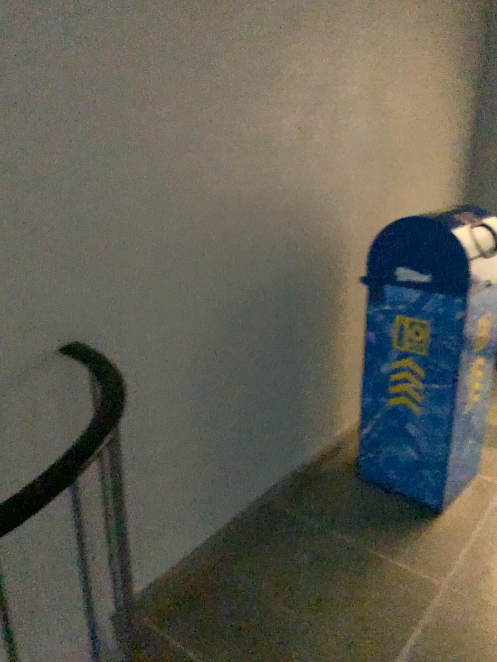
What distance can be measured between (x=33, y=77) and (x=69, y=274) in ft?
1.33

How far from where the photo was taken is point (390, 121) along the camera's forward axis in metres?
2.28

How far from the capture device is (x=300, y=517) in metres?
2.08

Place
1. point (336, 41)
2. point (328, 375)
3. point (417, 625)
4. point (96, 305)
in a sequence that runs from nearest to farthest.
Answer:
point (96, 305) < point (417, 625) < point (336, 41) < point (328, 375)

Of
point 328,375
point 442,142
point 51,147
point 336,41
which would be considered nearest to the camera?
point 51,147

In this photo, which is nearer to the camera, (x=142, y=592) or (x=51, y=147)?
(x=51, y=147)

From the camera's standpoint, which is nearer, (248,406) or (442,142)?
(248,406)

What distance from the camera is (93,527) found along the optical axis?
145 cm

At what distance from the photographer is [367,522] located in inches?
80.8

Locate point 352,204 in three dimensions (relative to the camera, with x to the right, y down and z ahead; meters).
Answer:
(0.41, -0.47, 2.18)

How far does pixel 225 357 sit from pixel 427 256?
0.76 m

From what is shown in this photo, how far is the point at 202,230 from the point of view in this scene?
1.56 metres

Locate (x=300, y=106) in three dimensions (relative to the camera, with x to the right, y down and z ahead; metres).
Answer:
(0.17, -0.70, 1.79)

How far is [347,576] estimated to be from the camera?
1.79m

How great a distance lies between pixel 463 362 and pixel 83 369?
127cm

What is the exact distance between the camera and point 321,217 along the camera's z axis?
6.65ft

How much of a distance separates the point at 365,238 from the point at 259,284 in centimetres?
73

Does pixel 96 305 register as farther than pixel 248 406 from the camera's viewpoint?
No

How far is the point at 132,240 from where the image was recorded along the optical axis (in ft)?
4.49

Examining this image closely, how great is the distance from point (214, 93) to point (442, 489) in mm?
1586

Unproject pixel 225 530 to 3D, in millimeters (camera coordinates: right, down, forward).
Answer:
(-78, 725, 1955)

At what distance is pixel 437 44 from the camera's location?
97.8 inches

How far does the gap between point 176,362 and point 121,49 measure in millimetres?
805
